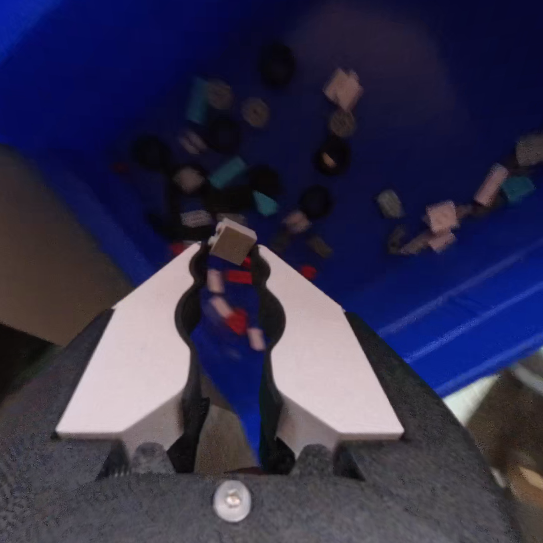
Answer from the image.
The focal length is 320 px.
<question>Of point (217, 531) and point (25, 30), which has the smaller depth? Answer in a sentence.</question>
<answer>Point (217, 531) is the nearer one.</answer>
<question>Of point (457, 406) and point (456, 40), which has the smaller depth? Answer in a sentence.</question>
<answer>Point (456, 40) is the nearer one.</answer>
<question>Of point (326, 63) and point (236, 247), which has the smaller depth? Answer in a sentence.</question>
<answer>Point (236, 247) is the nearer one.</answer>
